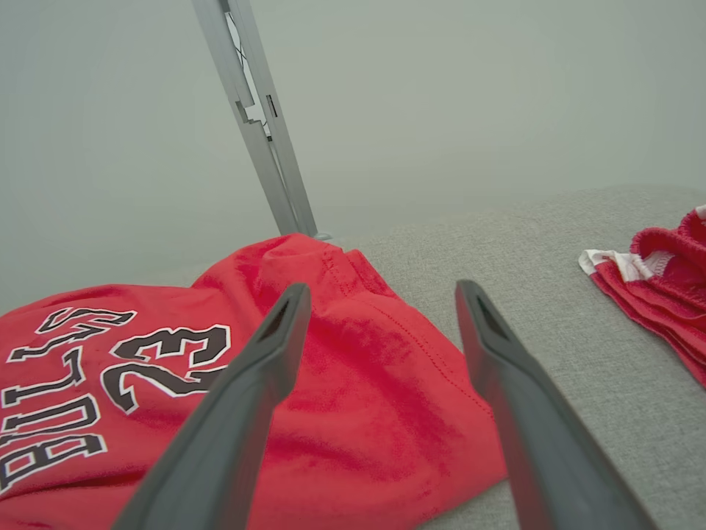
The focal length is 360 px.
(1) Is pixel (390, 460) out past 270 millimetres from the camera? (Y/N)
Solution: N
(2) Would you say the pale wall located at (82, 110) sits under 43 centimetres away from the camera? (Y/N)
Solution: N
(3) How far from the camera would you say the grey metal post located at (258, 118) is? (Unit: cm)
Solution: 61.4
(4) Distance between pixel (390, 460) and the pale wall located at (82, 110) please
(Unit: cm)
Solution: 73.0
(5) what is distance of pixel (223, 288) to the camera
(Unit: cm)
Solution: 31.2
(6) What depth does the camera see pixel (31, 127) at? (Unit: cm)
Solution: 62.5
